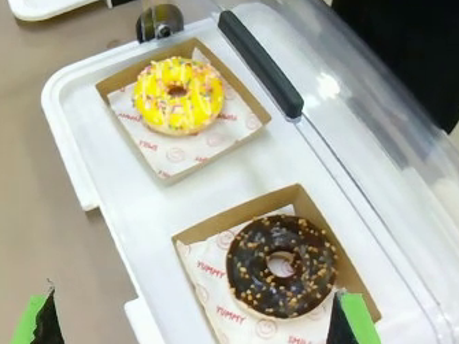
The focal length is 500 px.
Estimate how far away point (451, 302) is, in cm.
23.6
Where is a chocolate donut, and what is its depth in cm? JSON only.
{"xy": [291, 239], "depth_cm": 41.0}
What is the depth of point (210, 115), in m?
0.491
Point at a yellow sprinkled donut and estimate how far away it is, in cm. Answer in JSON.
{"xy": [178, 92], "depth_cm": 50.7}
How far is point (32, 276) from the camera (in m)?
0.440
